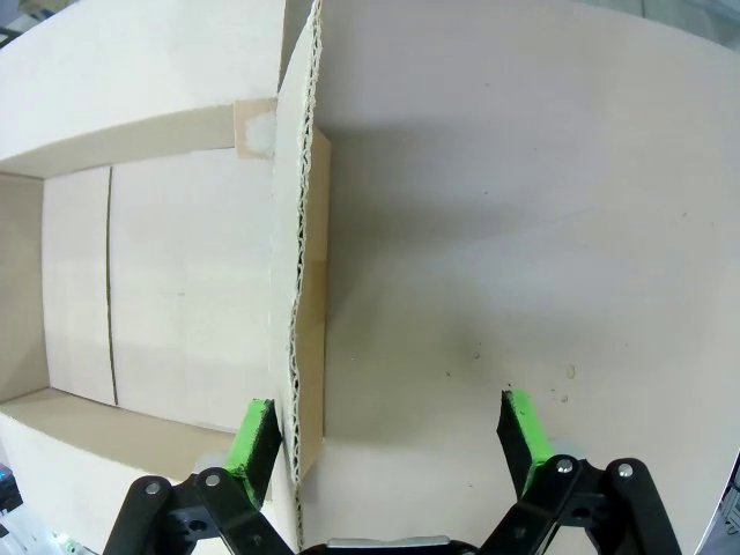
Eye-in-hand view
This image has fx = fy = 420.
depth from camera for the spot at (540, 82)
Approx. 27.7cm.
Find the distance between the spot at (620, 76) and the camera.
Approx. 26.5cm.
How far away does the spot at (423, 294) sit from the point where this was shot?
Approx. 30.6cm.
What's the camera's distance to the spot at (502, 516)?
Approx. 31.1cm.
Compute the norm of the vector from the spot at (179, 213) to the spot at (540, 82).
Approx. 31.5cm.
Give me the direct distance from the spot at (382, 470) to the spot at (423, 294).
Approx. 15.0cm.
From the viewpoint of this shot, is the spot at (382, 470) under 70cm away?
Yes.
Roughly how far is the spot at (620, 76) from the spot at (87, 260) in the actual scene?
Approx. 51.6cm.
